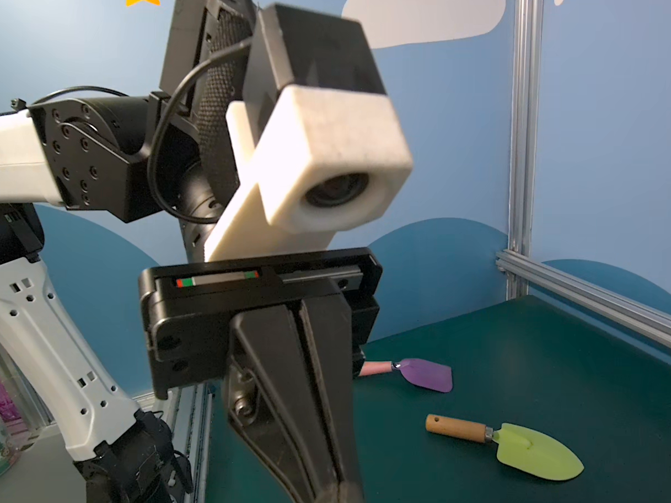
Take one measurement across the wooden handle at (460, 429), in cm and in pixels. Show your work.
Actual span ≈ 7.8 cm
Edge pixels: (426, 422), (485, 434)
Span in the image = √((485 − 426)² + (434 − 422)²) = 60 px
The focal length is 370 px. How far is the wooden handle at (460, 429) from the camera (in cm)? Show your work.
Distance from the camera = focal length × actual span ÷ span in the image = 370 × 7.8 ÷ 60 = 48.1 cm
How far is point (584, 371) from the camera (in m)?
0.598
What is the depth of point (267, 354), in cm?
12.6
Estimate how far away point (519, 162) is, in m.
0.773
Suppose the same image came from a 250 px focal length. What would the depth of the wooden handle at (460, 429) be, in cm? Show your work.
Distance from the camera = focal length × actual span ÷ span in the image = 250 × 7.8 ÷ 60 = 32.5 cm
